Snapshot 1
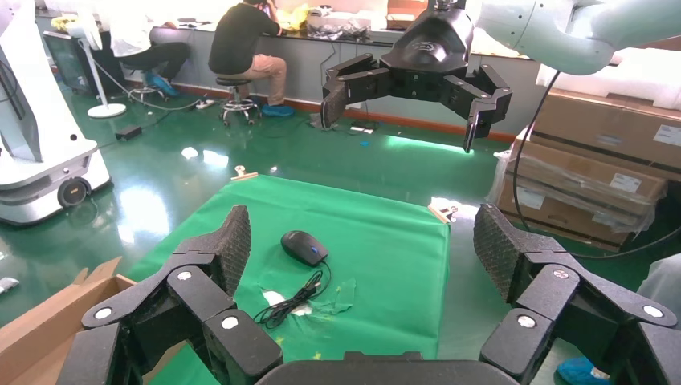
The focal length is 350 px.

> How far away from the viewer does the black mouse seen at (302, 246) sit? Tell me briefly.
Around 0.70 m.
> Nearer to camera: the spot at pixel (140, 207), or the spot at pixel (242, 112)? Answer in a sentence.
The spot at pixel (140, 207) is nearer.
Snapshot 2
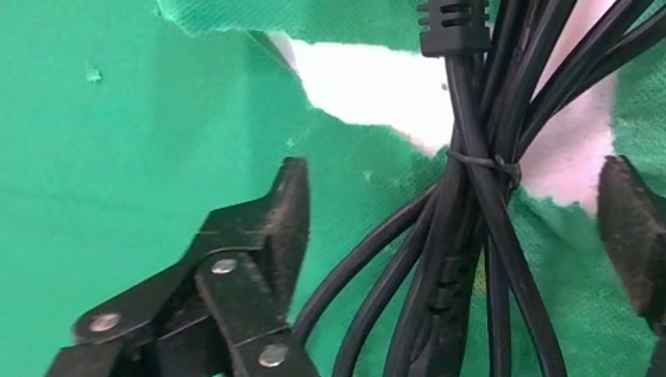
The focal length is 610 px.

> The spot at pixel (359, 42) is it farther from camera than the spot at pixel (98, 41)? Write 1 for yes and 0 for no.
0
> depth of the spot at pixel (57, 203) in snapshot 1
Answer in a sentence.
It's 2.15 m away.
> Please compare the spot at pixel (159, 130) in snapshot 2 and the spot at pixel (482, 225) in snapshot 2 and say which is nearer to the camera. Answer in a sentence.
The spot at pixel (482, 225) in snapshot 2 is closest.
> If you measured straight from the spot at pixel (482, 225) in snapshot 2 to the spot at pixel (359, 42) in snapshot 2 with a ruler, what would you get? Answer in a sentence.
It comes to 0.07 m.
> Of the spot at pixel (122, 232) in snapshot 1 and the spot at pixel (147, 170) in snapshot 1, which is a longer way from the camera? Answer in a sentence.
My answer is the spot at pixel (147, 170) in snapshot 1.
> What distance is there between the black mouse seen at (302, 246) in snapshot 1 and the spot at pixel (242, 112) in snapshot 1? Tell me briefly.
Around 3.22 m.
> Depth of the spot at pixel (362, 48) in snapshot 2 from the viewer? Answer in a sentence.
The spot at pixel (362, 48) in snapshot 2 sits about 0.19 m away.
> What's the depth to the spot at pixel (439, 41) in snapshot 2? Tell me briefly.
Looks like 0.14 m.
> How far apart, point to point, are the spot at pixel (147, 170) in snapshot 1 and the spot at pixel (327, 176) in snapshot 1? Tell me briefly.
1.36 m or so.
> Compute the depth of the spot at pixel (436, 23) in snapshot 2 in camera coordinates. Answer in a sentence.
It's 0.14 m away.
